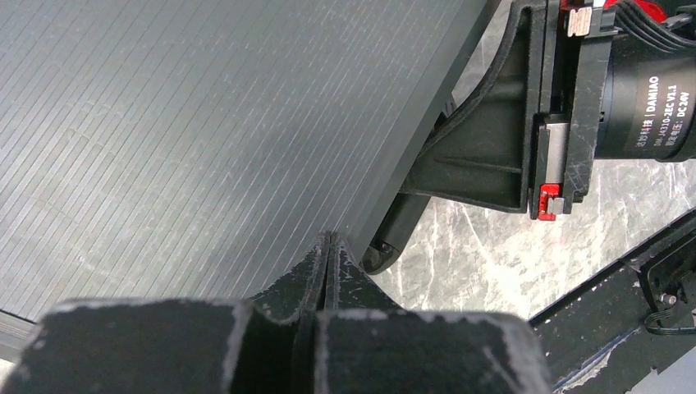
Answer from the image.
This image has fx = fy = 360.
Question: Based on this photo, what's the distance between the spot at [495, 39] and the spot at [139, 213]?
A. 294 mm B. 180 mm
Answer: A. 294 mm

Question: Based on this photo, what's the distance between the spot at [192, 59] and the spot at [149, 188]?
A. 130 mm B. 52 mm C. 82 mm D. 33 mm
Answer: B. 52 mm

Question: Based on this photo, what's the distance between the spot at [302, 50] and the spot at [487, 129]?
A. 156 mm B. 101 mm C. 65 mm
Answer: B. 101 mm

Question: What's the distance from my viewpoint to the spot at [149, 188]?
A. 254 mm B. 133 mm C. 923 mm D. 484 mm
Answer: B. 133 mm

